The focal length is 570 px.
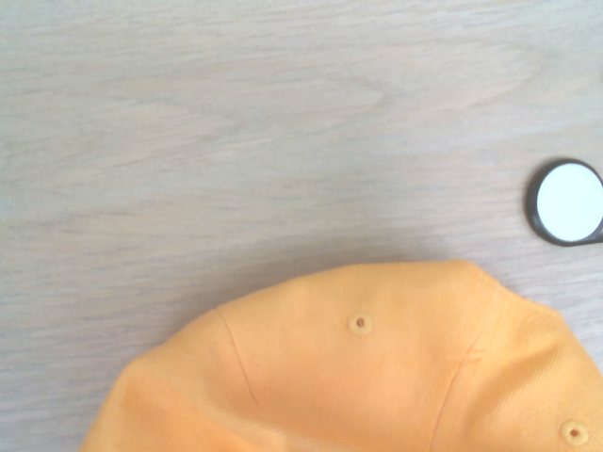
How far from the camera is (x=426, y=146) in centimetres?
22.8

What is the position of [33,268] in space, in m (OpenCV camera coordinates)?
(-0.093, 0.017, 0.200)

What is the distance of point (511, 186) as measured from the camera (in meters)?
0.24

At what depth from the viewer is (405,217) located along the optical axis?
227 millimetres

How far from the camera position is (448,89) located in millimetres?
229

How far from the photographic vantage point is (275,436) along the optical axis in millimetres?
167

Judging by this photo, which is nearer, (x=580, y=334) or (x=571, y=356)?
(x=571, y=356)

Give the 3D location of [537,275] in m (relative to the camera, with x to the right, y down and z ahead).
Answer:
(0.097, 0.023, 0.239)

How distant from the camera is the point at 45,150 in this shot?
200 mm

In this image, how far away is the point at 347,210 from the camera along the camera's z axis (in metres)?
0.22

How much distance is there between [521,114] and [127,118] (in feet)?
0.51

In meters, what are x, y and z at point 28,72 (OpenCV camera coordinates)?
(-0.094, -0.051, 0.198)

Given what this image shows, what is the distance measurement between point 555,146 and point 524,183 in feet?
0.07

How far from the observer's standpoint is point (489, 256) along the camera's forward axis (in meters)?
0.23

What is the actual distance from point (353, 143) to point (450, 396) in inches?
3.88

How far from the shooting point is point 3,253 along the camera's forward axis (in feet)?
0.65

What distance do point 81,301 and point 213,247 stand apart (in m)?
0.05

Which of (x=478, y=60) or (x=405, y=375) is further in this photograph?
(x=478, y=60)

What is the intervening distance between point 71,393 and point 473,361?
0.14 m

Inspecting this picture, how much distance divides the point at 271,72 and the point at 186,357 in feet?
0.36
